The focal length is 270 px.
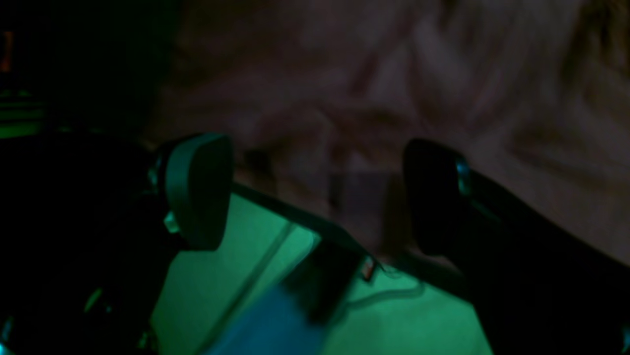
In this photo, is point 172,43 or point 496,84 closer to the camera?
point 496,84

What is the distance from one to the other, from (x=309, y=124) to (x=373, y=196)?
55mm

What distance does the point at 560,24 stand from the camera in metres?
0.111

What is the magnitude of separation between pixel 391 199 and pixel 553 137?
0.251 ft

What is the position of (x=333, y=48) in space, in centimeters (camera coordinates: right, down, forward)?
(1.0, -7.1, 14.7)

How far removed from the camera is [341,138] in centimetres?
15.1

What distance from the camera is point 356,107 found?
0.145m

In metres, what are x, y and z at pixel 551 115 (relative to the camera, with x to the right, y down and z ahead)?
(0.103, -0.027, 0.117)

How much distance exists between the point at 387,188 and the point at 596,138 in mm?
91

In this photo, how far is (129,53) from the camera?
8.09 inches

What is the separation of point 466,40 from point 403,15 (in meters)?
0.032

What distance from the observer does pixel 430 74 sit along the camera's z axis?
131 mm

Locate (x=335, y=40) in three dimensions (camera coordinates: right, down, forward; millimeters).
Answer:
(10, -75, 146)

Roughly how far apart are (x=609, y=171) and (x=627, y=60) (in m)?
0.045

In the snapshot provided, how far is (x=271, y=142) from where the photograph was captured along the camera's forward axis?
0.166m

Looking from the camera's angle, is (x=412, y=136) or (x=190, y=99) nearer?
(x=412, y=136)

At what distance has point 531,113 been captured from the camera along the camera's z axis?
11.9cm

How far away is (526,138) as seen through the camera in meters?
0.122

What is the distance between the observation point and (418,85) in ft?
0.437

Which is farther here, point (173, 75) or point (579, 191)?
point (173, 75)

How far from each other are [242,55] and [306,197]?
3.86 inches
